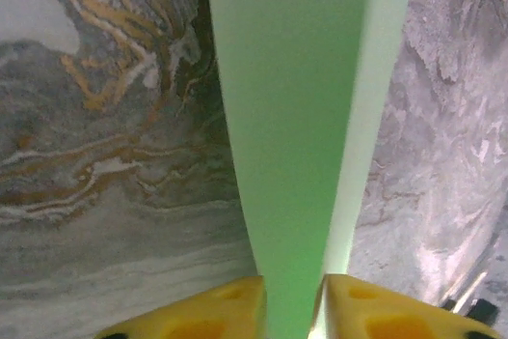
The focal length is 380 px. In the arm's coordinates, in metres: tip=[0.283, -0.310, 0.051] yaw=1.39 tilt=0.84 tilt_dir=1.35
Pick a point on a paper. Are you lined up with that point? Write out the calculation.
Paper: at (293, 114)
Spot straight below the gripper: (203, 231)
Gap right in the picture ≈ 0.021 m
Gap up in the picture ≈ 0.036 m
Picture right, in the arm's axes = (cos(yaw), sin(yaw)) = (cos(1.39), sin(1.39)) = (0.180, 0.984)
Picture up, in the arm's axes = (-sin(yaw), cos(yaw)) = (-0.984, 0.180)
Move = gap right × picture right + gap up × picture up = 0.021 × (0.180, 0.984) + 0.036 × (-0.984, 0.180) = (-0.032, 0.027) m
New position = tip + move = (0.283, -0.310) + (-0.032, 0.027) = (0.251, -0.283) m
Length of the move = √((-0.032)² + 0.027²) = 0.042 m
Lined up (within 0.02 m)? 0.042 ≥ 0.02, so no
